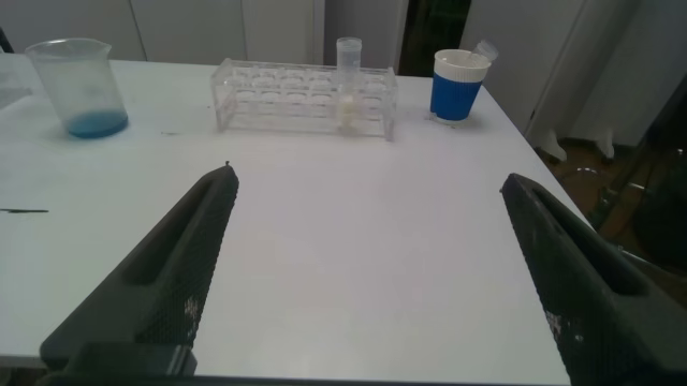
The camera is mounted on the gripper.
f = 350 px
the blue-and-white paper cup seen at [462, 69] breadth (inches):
2.4
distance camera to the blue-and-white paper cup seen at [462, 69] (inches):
18.2
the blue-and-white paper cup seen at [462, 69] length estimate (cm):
10.2
